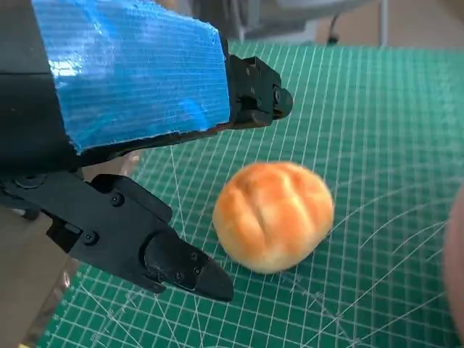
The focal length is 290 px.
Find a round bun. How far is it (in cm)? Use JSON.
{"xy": [274, 215], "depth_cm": 16.6}
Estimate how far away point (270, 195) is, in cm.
17.2
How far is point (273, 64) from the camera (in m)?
0.312
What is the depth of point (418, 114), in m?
0.249
